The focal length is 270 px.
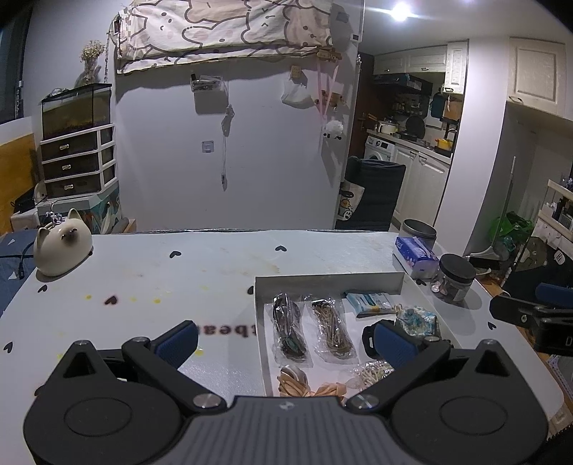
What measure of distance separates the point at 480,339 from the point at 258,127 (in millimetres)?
1156

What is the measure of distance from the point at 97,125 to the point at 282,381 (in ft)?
3.834

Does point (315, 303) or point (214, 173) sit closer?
point (315, 303)

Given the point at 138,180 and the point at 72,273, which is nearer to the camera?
the point at 72,273

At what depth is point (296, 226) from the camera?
1.422 metres

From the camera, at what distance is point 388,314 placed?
0.488 meters

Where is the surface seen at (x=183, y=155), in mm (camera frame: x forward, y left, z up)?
(1119, 479, 500)

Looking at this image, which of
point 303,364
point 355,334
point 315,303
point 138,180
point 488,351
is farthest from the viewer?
point 138,180

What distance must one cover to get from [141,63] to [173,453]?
131.5cm

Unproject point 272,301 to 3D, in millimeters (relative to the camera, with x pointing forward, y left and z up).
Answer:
(488, 24, -73)

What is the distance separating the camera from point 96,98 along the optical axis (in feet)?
2.418

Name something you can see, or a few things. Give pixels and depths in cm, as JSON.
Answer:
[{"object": "white table", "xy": [222, 265], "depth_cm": 58.0}]

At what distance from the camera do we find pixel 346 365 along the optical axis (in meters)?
0.384

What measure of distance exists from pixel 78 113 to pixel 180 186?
0.637 meters

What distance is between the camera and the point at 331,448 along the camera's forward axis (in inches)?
1.75

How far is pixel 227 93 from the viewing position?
99.0 cm

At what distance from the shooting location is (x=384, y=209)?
1.512 metres

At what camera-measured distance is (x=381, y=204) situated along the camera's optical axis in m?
1.486
